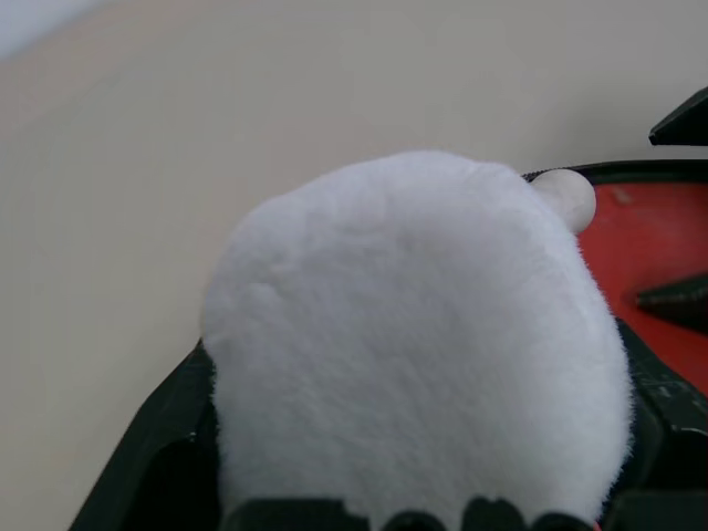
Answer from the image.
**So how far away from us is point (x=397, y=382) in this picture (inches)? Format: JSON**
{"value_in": 2.3}

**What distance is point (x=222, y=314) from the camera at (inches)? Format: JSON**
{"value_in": 2.5}

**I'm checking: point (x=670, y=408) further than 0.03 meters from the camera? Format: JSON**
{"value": true}

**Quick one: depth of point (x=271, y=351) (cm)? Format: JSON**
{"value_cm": 6.1}

